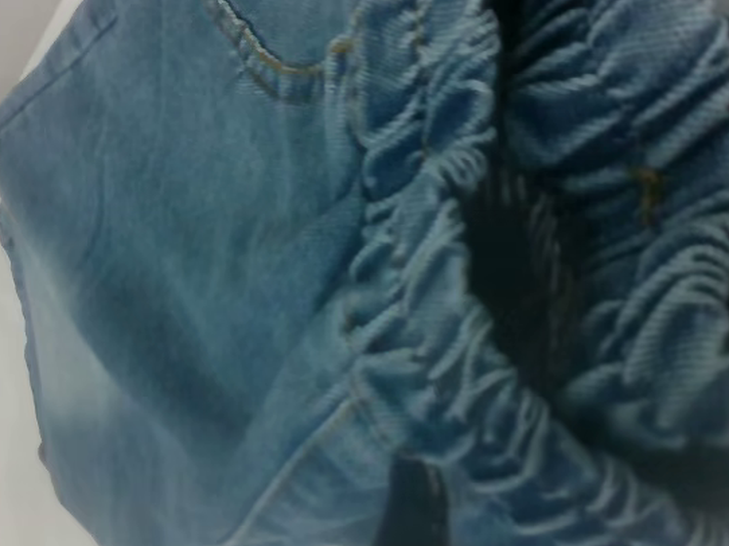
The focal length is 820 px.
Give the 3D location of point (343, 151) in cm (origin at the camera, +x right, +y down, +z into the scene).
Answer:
(-0.5, -2.7, 18.5)

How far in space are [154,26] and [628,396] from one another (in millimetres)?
225

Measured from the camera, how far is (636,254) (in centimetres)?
14.2

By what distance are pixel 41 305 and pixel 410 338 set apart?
0.344 meters

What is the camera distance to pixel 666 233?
5.40 inches

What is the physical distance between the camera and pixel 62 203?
1.231 ft

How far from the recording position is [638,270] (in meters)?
0.139

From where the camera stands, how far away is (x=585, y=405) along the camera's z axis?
137 mm

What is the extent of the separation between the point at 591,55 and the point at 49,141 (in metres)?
0.306

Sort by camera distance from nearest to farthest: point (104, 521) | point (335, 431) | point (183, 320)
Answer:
point (335, 431), point (183, 320), point (104, 521)

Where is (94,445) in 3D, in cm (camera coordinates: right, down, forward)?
(-13.2, 8.5, 39.7)

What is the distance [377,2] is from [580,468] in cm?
10.0

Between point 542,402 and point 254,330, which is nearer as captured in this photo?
point 542,402

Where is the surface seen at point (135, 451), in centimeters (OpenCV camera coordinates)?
(-9.8, 7.6, 34.5)

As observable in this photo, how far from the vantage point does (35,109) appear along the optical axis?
391 mm

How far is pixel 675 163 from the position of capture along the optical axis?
0.136m

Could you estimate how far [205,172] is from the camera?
0.916 feet

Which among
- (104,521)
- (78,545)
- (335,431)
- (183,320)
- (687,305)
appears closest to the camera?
(687,305)

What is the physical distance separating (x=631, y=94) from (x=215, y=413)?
0.173 m

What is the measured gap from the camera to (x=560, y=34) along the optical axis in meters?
0.149

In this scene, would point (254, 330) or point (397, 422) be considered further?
point (254, 330)

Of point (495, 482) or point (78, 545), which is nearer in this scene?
point (495, 482)

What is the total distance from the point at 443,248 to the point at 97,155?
252 millimetres
